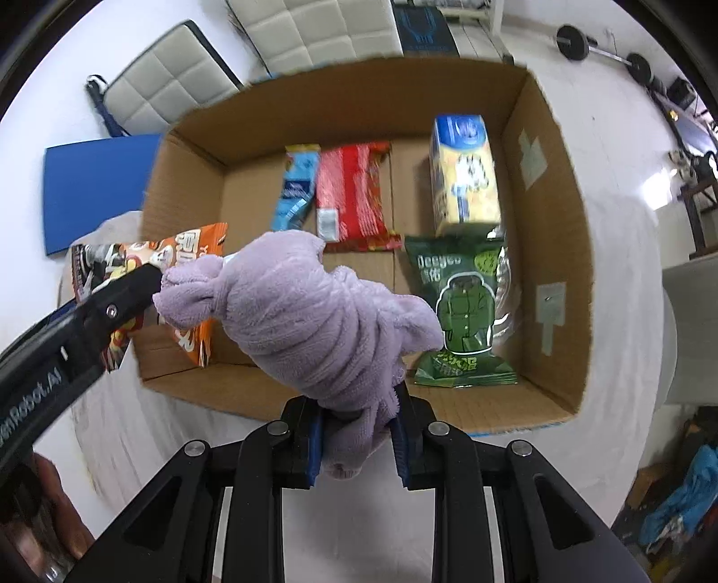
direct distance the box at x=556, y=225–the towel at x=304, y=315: 17.3 cm
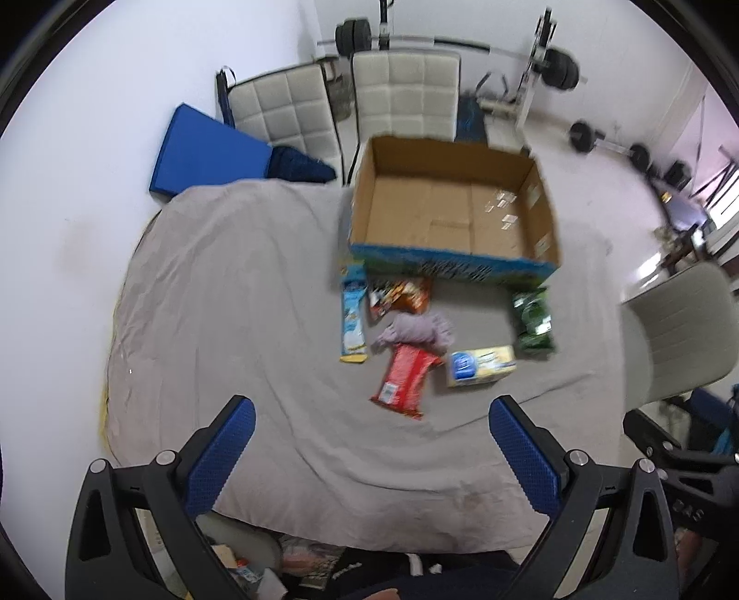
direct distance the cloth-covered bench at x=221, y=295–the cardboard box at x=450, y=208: 36.8 cm
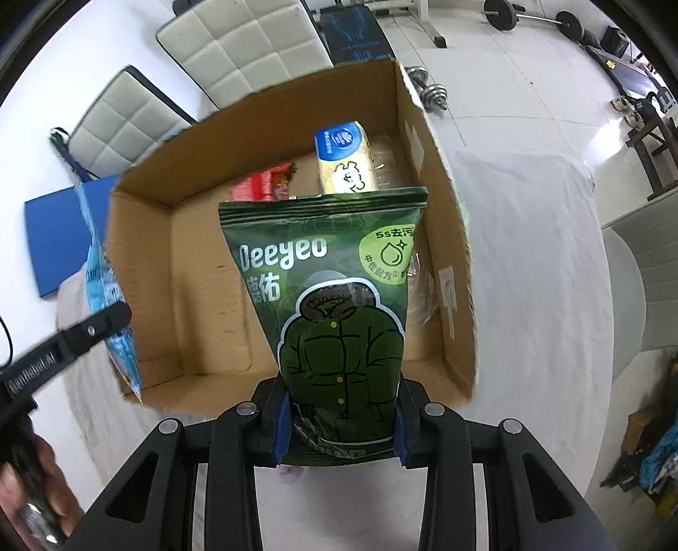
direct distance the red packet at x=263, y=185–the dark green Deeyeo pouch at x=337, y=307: 21.2 cm
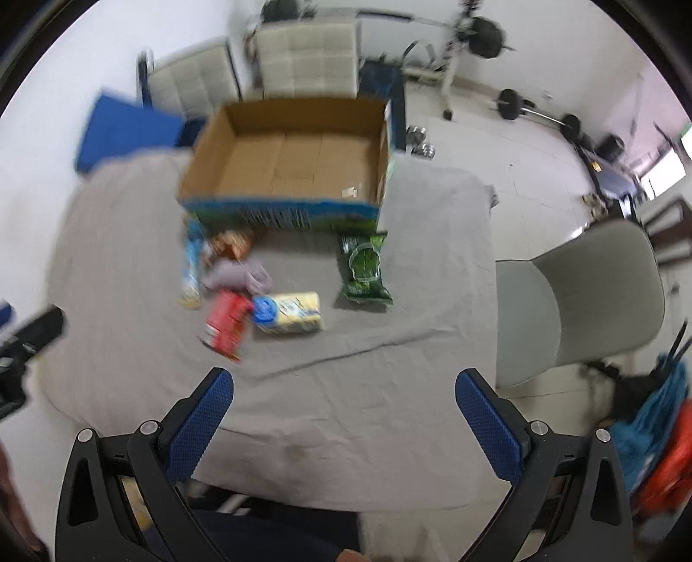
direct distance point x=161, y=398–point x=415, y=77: 235.6 cm
